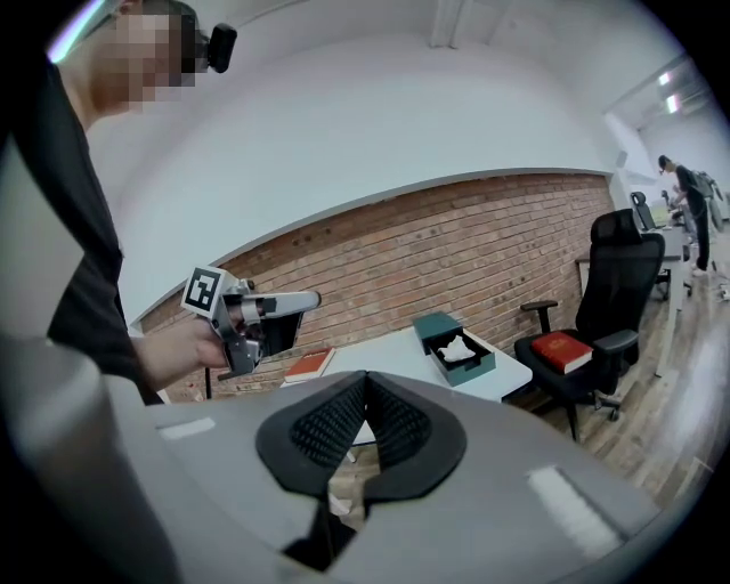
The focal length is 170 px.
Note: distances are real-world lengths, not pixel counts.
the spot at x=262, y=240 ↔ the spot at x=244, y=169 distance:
45 centimeters.
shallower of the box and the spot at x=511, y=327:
The box.
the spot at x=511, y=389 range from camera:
28 centimeters.
